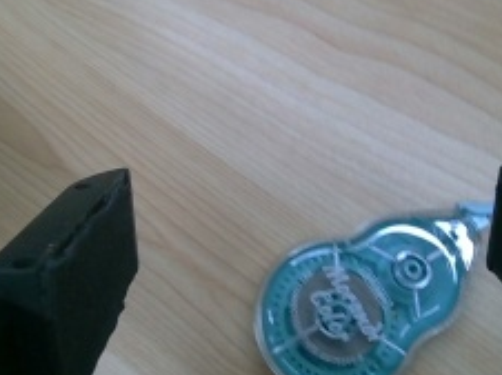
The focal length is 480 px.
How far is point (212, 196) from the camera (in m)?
0.179
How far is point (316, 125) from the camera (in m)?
0.190
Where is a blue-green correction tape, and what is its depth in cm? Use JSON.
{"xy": [360, 294], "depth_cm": 15.1}
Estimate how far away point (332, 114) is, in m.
0.192
